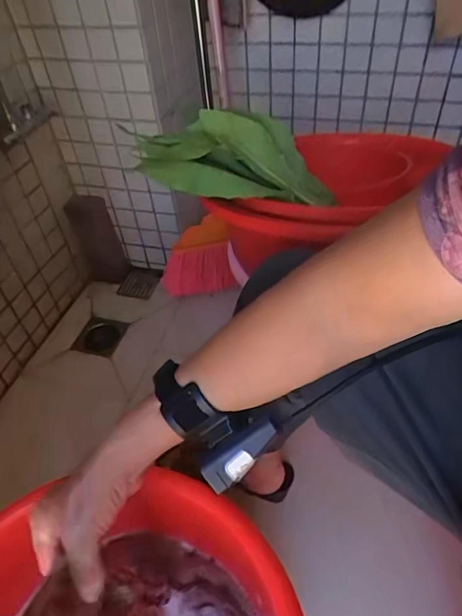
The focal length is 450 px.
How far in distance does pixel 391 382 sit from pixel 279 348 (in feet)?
0.405

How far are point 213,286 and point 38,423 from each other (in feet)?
1.547

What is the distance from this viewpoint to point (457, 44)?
2.705 ft

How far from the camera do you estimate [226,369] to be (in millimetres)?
324

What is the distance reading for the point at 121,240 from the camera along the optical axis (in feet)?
3.497

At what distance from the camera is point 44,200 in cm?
90.6

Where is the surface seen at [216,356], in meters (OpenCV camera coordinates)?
(-0.010, 0.036, 0.327)

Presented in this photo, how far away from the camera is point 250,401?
341 mm

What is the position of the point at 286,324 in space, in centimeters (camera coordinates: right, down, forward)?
(3.7, 1.1, 30.0)

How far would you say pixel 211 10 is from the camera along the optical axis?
2.481 ft

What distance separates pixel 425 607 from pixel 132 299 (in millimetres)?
787

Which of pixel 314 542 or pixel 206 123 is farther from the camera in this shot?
pixel 314 542

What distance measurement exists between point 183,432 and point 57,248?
756 mm

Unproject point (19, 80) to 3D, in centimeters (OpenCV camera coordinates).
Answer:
(-37.3, -40.1, 78.7)

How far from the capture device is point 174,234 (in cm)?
100.6

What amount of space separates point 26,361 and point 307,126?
31.64 inches

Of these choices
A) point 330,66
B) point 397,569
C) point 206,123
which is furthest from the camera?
point 330,66

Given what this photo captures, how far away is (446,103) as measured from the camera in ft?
2.957

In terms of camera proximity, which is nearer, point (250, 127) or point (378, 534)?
point (250, 127)

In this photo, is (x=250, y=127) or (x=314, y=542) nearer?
(x=250, y=127)

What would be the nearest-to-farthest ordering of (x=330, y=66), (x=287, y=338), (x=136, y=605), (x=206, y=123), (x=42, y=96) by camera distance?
(x=287, y=338) < (x=136, y=605) < (x=206, y=123) < (x=42, y=96) < (x=330, y=66)

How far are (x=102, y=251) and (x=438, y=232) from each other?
0.942m

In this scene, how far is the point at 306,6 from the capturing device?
32.39 inches
